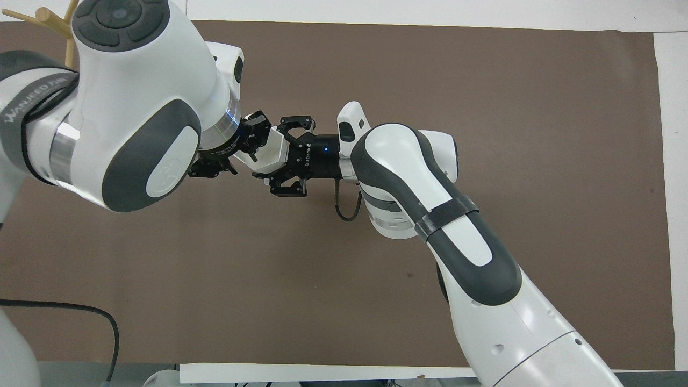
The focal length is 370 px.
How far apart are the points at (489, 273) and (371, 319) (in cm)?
52.7
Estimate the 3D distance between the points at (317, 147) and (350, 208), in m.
0.293
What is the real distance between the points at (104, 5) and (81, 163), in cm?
12.0
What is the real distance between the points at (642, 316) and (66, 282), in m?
1.310
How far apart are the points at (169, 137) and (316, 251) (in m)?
0.574
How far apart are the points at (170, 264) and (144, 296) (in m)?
0.088
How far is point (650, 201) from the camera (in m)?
0.852
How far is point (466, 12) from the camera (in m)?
0.891
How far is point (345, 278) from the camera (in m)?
0.840
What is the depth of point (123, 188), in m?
0.293
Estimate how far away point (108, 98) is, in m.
0.274
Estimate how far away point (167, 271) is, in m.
0.827
